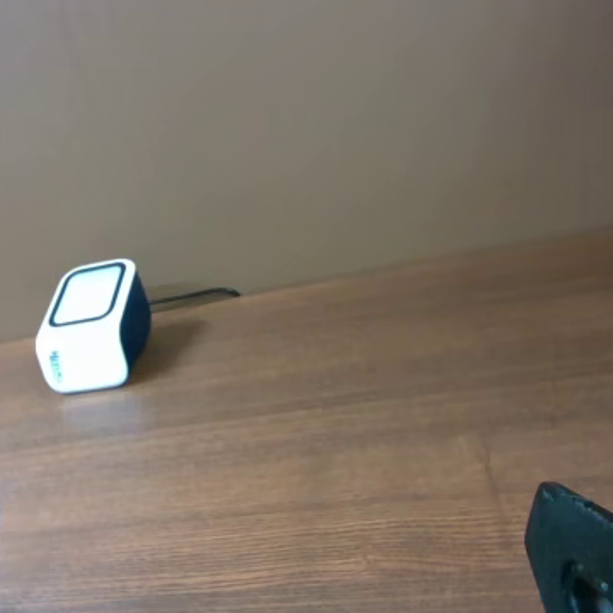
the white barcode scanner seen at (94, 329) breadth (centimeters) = 11
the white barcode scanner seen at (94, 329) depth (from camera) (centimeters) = 51
